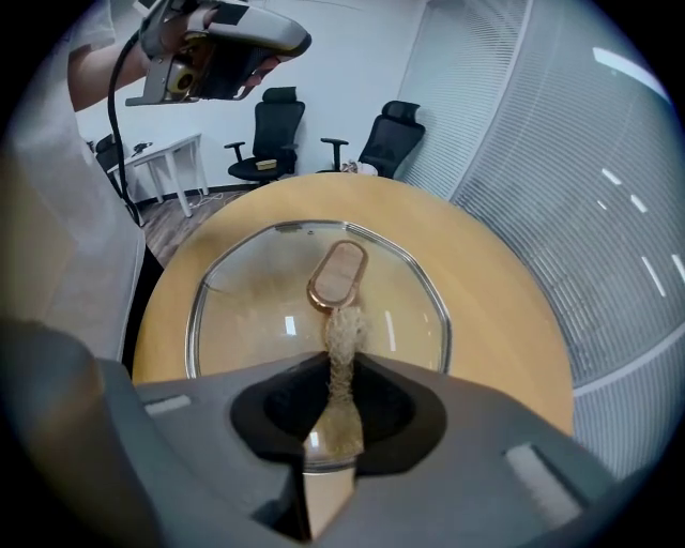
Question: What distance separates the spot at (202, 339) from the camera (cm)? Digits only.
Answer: 12.3

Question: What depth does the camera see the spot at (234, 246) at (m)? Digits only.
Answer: 0.193

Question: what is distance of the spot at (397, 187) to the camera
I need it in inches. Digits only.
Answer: 19.9

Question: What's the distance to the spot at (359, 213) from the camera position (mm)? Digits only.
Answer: 324

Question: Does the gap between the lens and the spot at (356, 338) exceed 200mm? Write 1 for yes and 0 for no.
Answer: 0

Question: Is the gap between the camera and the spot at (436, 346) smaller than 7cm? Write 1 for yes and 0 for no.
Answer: 0

